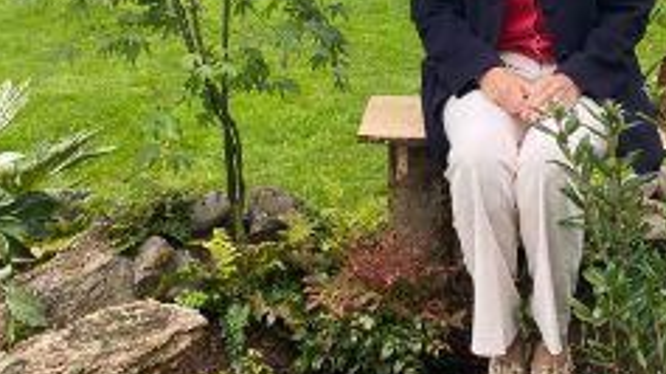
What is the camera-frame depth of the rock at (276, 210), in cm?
362.9
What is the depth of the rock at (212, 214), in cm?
359.4
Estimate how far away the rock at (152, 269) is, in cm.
317.8
